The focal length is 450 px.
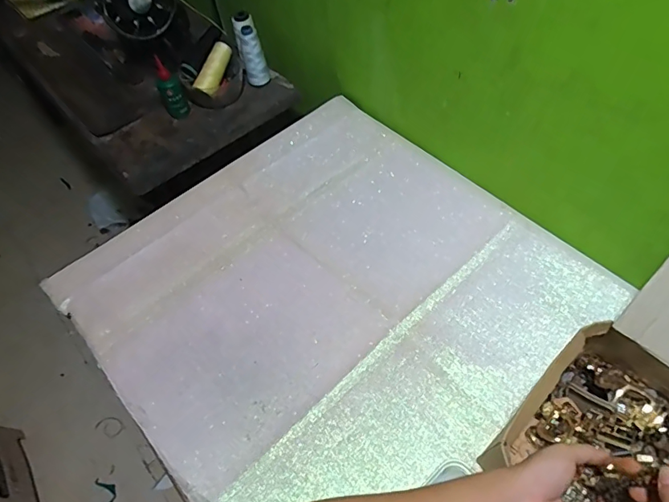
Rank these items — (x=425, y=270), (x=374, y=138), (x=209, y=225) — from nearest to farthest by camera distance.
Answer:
(x=425, y=270) < (x=209, y=225) < (x=374, y=138)

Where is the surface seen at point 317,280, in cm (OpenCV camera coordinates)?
(-2.6, 4.4, 68.2)

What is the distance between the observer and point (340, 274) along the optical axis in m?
0.688

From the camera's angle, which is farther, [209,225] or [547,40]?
[209,225]

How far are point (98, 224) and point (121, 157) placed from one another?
836mm

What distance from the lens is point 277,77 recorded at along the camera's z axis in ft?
3.216

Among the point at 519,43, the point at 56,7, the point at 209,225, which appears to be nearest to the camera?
the point at 519,43

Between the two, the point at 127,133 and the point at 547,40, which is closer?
the point at 547,40

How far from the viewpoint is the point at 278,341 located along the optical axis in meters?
0.626

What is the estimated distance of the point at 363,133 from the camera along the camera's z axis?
83.1cm

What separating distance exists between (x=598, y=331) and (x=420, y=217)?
0.319 m

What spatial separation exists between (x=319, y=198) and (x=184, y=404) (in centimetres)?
37.8

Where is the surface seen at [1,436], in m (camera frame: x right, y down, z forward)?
(-0.921, 0.514, 1.277)

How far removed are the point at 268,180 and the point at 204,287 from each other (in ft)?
0.723

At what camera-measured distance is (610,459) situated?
39.4 cm

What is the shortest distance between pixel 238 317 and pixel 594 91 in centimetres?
52.4

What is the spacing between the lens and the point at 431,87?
707 millimetres

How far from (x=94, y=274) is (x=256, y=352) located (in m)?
0.295

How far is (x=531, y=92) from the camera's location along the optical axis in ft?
1.833

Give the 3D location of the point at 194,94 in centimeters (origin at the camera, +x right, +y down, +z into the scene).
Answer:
(-27.8, -31.0, 91.9)

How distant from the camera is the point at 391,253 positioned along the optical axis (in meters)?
0.698

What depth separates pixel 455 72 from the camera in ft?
2.117

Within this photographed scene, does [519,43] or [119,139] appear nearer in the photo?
[519,43]
